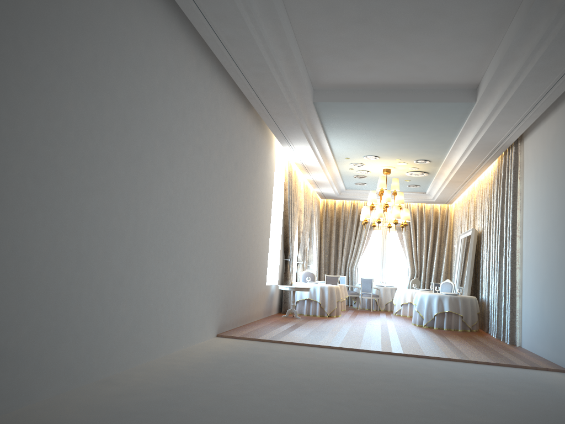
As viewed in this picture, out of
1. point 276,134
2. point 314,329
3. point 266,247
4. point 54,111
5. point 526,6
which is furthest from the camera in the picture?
point 266,247

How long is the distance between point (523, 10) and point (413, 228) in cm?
1330

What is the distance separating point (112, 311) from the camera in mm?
4918

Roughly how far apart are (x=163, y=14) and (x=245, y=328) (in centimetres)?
582

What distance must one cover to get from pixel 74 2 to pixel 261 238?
731 centimetres

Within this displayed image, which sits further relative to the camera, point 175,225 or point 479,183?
point 479,183

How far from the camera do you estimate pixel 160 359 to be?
235 inches

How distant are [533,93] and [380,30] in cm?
260

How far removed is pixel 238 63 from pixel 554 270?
596cm

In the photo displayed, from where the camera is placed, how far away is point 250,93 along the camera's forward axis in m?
8.26

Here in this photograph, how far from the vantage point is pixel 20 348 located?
3665 millimetres

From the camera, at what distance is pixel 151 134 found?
5.56m

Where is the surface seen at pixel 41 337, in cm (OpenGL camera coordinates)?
(-192, -99, -389)

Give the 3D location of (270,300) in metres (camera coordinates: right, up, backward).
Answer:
(-0.29, -2.20, -12.16)

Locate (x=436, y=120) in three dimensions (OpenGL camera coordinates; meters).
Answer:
(3.08, 1.82, -9.76)

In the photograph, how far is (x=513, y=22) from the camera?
246 inches

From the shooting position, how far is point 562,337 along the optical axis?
743 cm

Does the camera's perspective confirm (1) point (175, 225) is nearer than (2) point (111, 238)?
No

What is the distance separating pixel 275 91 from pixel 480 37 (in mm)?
3174

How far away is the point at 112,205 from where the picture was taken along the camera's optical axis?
4.83 metres

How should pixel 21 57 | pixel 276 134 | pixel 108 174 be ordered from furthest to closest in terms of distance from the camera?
1. pixel 276 134
2. pixel 108 174
3. pixel 21 57

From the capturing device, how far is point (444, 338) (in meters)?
10.1

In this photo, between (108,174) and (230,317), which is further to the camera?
(230,317)
